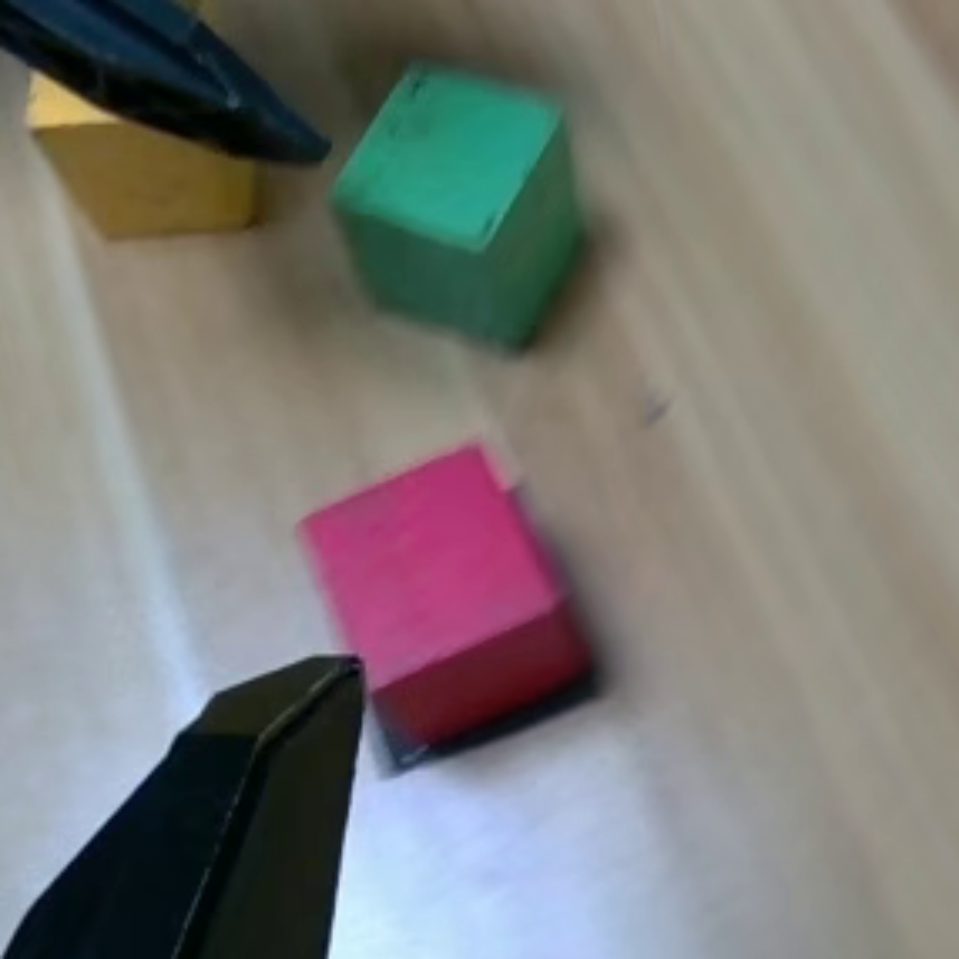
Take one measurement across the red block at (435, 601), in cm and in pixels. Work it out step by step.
Physical size: about 4.1 cm
Opposite edges: (345, 641), (545, 554)
Apparent size = sqrt((545 - 345)^2 + (641 - 554)^2) = 218 px
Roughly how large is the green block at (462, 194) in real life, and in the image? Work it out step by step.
Physical size: about 5.5 cm
Opposite edges: (423, 321), (498, 84)
Apparent size = sqrt((498 - 423)^2 + (321 - 84)^2) = 249 px
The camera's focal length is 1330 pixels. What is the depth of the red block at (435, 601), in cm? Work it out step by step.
Depth = focal length * physical size / apparent size = 1330 * 4.1 / 218 = 25.0 cm
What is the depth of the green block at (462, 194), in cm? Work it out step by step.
Depth = focal length * physical size / apparent size = 1330 * 5.5 / 249 = 29.4 cm
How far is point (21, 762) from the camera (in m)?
0.280
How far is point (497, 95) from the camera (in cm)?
29.0
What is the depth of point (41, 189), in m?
0.338
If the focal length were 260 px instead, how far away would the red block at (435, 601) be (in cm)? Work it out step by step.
Depth = focal length * physical size / apparent size = 260 * 4.1 / 218 = 4.9 cm
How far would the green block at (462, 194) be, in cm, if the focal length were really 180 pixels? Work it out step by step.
Depth = focal length * physical size / apparent size = 180 * 5.5 / 249 = 4.0 cm
